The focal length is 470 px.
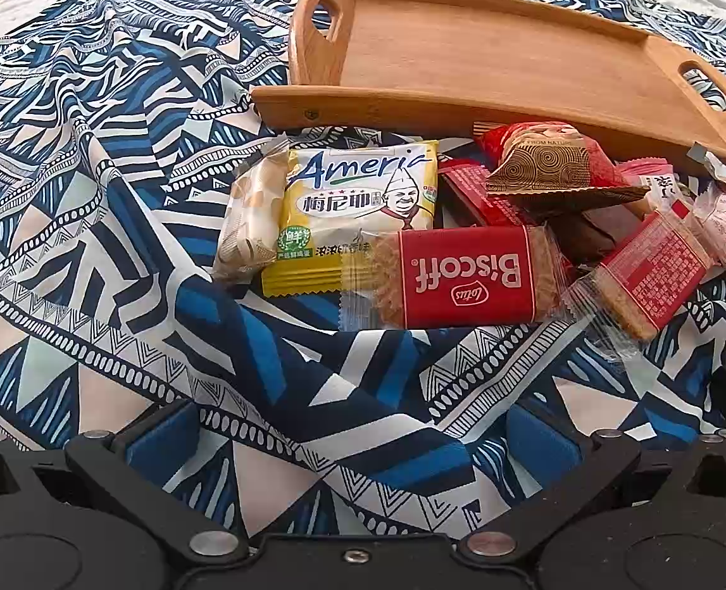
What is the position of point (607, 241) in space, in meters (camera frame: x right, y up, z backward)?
(0.103, 0.022, -0.180)

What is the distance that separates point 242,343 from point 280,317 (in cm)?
4.1

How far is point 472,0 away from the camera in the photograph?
0.385 m

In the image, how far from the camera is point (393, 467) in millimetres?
123

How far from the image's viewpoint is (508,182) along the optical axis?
6.80 inches

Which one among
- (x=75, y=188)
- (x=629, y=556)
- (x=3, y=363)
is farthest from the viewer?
(x=75, y=188)

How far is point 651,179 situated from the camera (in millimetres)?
198

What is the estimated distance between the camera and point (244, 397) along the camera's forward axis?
0.451 feet

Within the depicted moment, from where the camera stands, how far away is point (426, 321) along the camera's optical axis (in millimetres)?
161

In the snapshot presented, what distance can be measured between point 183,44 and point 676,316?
0.353 m

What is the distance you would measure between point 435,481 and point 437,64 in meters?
0.278

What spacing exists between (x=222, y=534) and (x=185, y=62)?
1.048 ft

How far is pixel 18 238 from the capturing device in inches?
7.48

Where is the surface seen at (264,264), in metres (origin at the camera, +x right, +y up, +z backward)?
(-0.036, 0.011, -0.173)

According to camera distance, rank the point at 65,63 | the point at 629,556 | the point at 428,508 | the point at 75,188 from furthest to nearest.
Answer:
the point at 65,63, the point at 75,188, the point at 428,508, the point at 629,556

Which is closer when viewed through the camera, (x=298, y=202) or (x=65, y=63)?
(x=298, y=202)

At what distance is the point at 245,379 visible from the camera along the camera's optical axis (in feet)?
0.432

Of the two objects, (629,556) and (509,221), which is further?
(509,221)

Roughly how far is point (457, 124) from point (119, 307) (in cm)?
18.6

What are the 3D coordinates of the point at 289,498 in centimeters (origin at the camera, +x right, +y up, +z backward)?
(-2.2, -6.2, -13.3)

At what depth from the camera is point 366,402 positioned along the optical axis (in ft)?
0.419

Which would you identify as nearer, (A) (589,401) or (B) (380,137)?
(A) (589,401)

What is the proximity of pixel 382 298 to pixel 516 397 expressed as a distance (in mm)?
58
